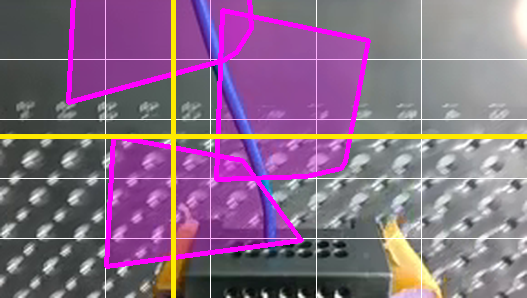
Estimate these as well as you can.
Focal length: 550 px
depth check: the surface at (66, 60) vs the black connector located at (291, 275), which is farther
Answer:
surface at (66, 60)
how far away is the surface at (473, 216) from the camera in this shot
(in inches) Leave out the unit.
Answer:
10.2
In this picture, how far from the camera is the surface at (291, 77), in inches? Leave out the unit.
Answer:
9.7
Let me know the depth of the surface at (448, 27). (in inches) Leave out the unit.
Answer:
9.2
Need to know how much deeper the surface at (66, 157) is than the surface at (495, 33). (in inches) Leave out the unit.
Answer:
1.5
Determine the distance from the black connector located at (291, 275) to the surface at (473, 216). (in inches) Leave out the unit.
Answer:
7.1
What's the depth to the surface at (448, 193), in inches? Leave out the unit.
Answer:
10.1
